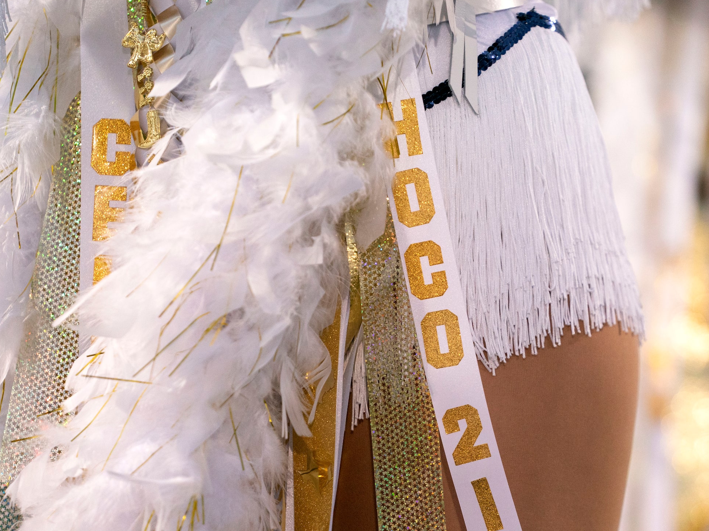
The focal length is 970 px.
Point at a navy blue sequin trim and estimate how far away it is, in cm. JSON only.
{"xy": [497, 51], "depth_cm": 60.1}
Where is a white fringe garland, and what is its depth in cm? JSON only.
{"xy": [531, 201], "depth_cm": 58.1}
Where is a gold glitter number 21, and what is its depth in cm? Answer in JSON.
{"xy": [472, 455], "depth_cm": 55.7}
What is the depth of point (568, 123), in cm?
60.6
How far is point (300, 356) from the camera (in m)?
0.572
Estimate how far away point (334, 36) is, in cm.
55.8
